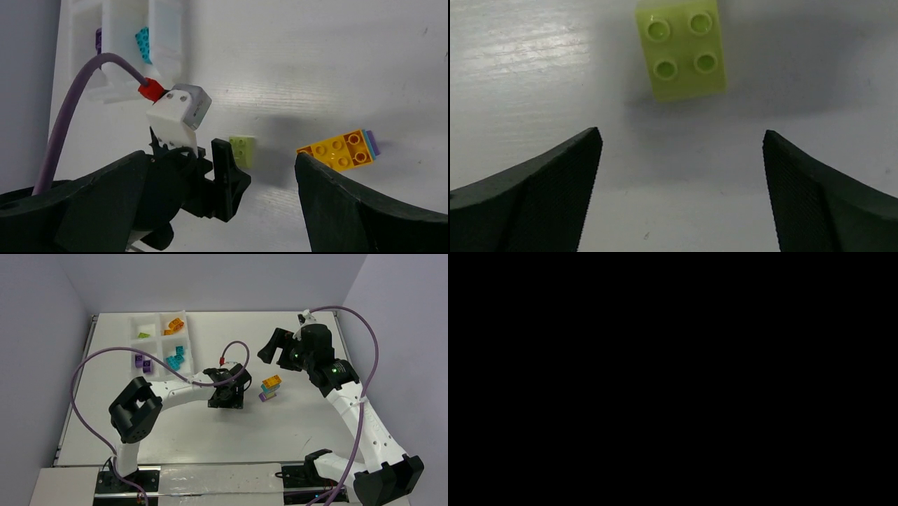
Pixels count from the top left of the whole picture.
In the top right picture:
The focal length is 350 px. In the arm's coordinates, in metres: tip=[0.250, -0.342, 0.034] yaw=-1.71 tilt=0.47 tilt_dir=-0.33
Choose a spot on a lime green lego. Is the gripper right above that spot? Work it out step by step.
Lime green lego: at (681, 44)
Where the gripper would land: (678, 111)
Offset right in the image: about 0.001 m
Offset up in the image: about 0.038 m
Image right, in the arm's axes = (cos(yaw), sin(yaw)) = (cos(-1.71), sin(-1.71)) = (-0.139, -0.990)
Image up, in the arm's axes = (-sin(yaw), cos(yaw)) = (0.990, -0.139)
Move = offset right * image right + offset up * image up = 0.001 * (-0.139, -0.990) + 0.038 * (0.990, -0.139) = (0.037, -0.006) m
New position = tip + move = (0.250, -0.342) + (0.037, -0.006) = (0.287, -0.348) m
Length of the move = sqrt(0.037^2 + (-0.006)^2) = 0.037 m
Lined up (within 0.02 m)? 0.037 >= 0.02, so no
